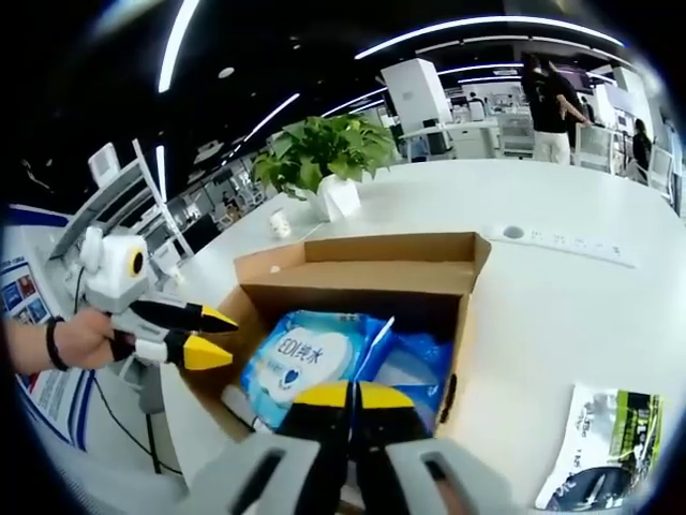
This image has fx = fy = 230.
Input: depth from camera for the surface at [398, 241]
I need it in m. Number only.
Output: 0.320
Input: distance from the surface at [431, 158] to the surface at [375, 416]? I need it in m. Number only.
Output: 4.503
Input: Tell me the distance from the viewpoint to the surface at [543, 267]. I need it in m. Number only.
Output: 0.228
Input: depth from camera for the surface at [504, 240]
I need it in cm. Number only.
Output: 30.3
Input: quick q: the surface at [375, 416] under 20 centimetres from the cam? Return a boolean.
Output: True
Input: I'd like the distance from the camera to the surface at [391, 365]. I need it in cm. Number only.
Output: 15.8
